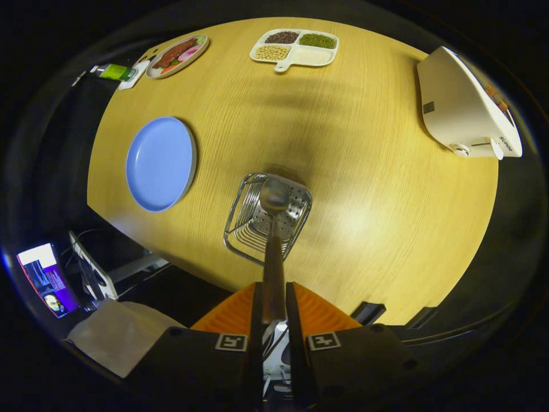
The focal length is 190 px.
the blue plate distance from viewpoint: 312mm
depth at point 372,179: 240mm
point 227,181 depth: 288mm
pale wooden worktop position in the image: 390,217
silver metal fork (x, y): silver metal fork not found
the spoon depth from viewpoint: 260mm
